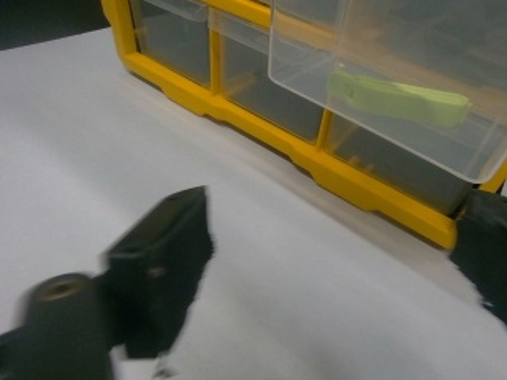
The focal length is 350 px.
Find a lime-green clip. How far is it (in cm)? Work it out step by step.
Position in the image: (422, 105)
Edges: (329, 86), (466, 113)
Apparent span = sqrt((466 - 329)^2 + (113 - 86)^2) = 140 px
Physical span: about 5.9 cm
Depth = focal length * physical span / apparent span = 350 * 5.9 / 140 = 14.8 cm
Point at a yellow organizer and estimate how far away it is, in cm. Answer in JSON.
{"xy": [186, 65], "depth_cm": 33.5}
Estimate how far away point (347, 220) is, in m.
0.271
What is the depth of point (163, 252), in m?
0.068
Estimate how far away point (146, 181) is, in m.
0.272
